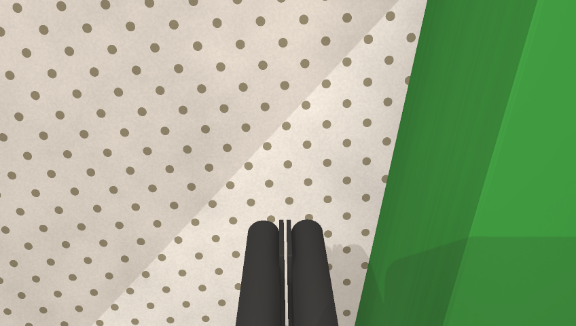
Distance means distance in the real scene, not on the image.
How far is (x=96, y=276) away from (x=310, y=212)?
8.4cm

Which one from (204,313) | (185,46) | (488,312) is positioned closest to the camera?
(488,312)

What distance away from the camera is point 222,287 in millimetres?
178

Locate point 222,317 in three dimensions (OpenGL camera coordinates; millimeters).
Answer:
(-25, -60, -182)

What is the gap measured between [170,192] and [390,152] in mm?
79

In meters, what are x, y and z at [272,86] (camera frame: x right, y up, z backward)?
(-0.005, 0.025, -0.155)

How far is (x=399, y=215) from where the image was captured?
0.479 ft

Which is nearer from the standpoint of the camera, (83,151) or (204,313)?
(83,151)

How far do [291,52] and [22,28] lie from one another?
85 mm

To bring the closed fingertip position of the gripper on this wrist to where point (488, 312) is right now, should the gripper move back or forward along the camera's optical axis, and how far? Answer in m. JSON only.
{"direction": "back", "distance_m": 0.026}

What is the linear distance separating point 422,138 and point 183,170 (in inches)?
3.18

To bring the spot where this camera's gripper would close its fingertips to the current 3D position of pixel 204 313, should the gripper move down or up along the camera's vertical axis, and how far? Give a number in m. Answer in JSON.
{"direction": "down", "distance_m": 0.033}

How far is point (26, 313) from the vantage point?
0.592ft

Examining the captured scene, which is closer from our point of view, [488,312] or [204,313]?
[488,312]

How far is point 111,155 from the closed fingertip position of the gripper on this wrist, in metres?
0.07

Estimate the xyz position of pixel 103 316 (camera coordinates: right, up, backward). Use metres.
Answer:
(-0.071, -0.059, -0.181)

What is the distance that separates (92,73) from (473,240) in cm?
12.5

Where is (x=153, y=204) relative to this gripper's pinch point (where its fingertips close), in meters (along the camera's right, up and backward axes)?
(-0.047, 0.011, -0.039)

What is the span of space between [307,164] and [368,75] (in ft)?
0.12

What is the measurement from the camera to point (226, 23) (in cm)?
14.9

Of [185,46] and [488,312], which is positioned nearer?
[488,312]

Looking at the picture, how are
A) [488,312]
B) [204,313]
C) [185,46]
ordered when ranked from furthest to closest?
[204,313]
[185,46]
[488,312]

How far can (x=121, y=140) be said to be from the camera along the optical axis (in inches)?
6.29

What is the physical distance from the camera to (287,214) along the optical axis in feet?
0.56

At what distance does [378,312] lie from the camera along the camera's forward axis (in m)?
0.15

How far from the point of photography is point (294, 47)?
15.1 cm

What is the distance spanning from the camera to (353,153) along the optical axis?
163 mm
